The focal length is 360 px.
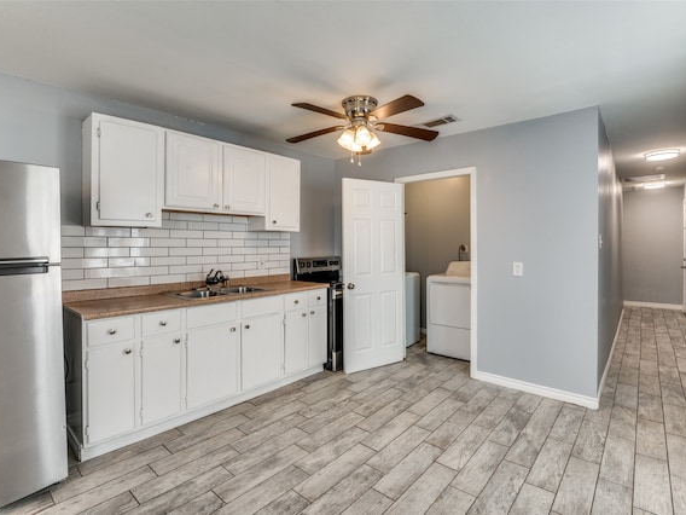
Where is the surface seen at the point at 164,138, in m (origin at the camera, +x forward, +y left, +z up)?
(2.82, 1.42, 0.95)

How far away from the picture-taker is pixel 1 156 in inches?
92.8

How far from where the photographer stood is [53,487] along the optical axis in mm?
1977

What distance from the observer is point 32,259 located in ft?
6.01

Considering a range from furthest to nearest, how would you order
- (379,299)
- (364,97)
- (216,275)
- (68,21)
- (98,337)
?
(379,299)
(216,275)
(364,97)
(98,337)
(68,21)

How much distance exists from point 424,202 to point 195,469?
4631mm

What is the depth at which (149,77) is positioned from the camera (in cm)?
247

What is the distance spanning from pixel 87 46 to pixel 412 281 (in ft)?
13.1

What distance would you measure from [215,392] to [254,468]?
822mm

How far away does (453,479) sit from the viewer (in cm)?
212

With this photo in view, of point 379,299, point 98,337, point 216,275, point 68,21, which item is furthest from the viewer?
point 379,299

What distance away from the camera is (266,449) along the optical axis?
7.86 ft

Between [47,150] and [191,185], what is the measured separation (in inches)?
38.9

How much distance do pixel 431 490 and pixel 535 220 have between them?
245 centimetres

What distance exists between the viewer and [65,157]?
2.62m

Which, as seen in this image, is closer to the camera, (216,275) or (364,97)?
(364,97)

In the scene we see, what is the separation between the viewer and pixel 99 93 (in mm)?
2716

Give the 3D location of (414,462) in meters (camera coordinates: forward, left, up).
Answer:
(2.28, -0.45, -1.29)

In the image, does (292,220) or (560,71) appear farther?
(292,220)

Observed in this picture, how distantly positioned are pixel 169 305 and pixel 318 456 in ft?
4.75

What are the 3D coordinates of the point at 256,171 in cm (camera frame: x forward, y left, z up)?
(346, 84, 84)

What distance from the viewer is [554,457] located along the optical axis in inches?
92.8

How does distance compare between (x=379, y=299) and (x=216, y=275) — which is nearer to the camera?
(x=216, y=275)
